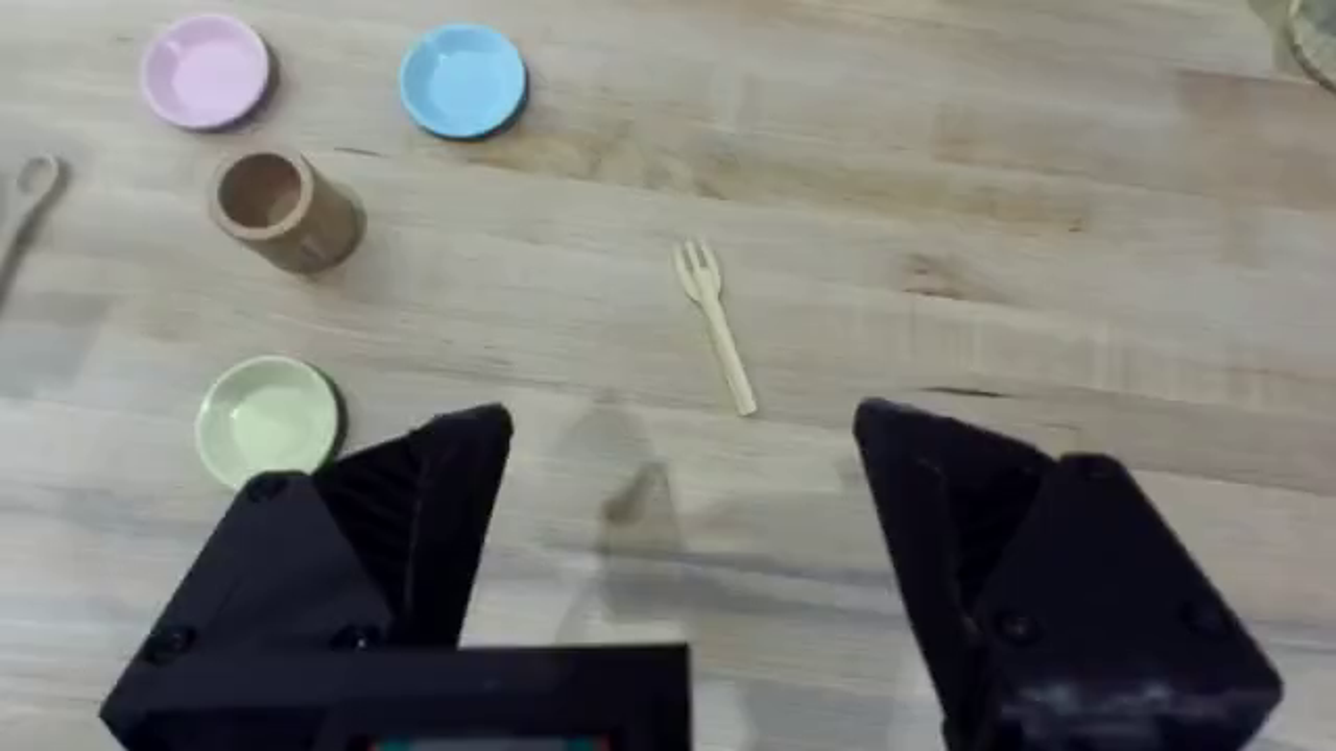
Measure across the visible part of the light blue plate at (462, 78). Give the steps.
True size: about 8.0 cm
Opposite edges: (399, 82), (527, 82)
Size in the image = 527 - 399 = 128 px
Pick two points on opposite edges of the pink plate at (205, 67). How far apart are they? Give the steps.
True size: about 8.3 cm
Opposite edges: (140, 74), (274, 74)
Size in the image = 274 - 140 = 134 px
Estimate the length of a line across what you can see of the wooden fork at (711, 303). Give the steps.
True size: about 11.6 cm
Opposite edges: (686, 238), (755, 413)
Size in the image = sqrt((755 - 686)^2 + (413 - 238)^2) = 188 px
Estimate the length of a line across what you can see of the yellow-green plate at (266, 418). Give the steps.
True size: about 8.4 cm
Opposite edges: (195, 437), (340, 399)
Size in the image = sqrt((340 - 195)^2 + (437 - 399)^2) = 150 px
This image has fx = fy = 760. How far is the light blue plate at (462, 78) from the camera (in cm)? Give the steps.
Distance from the camera = focal length * true size / size in the image = 760 * 8.0 / 128 = 47.5 cm
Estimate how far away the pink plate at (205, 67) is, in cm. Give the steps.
Distance from the camera = focal length * true size / size in the image = 760 * 8.3 / 134 = 47.1 cm
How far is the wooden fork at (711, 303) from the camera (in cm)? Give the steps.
Distance from the camera = focal length * true size / size in the image = 760 * 11.6 / 188 = 46.9 cm
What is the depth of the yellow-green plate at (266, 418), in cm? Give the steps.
Distance from the camera = focal length * true size / size in the image = 760 * 8.4 / 150 = 42.6 cm
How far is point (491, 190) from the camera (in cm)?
48.0
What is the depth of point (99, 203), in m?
0.471
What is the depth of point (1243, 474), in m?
0.459
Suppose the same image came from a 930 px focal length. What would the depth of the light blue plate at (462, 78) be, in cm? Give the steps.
Distance from the camera = focal length * true size / size in the image = 930 * 8.0 / 128 = 58.1 cm
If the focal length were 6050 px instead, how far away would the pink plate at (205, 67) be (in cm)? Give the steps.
Distance from the camera = focal length * true size / size in the image = 6050 * 8.3 / 134 = 374.7 cm
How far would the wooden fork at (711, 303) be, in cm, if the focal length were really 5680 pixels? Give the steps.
Distance from the camera = focal length * true size / size in the image = 5680 * 11.6 / 188 = 350.5 cm
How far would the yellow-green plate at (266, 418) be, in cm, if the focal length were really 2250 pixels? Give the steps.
Distance from the camera = focal length * true size / size in the image = 2250 * 8.4 / 150 = 126.0 cm
